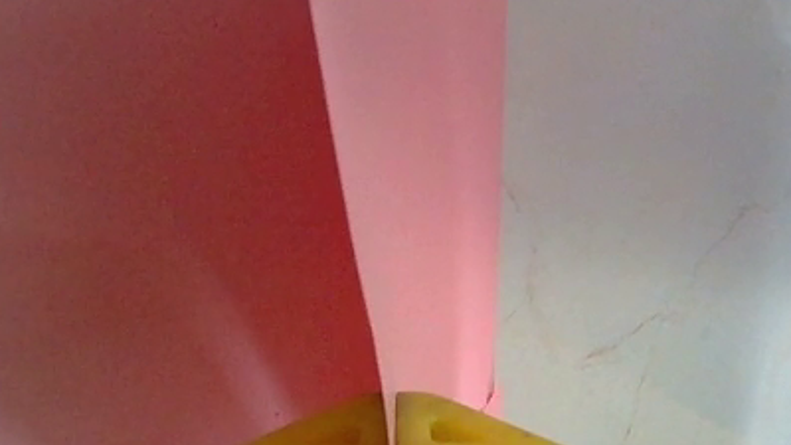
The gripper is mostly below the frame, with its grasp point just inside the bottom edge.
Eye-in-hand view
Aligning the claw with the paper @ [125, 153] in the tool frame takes 0.03 metres to the left and 0.03 metres up.
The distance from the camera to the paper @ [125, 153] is 0.10 metres.
